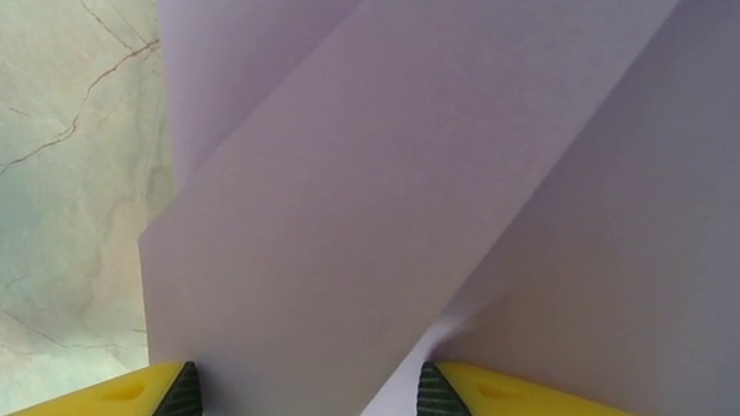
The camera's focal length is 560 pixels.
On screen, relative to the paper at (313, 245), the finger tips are lower.
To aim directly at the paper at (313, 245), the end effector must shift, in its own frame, up.
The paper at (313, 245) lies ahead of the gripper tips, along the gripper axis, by 0.01 m.
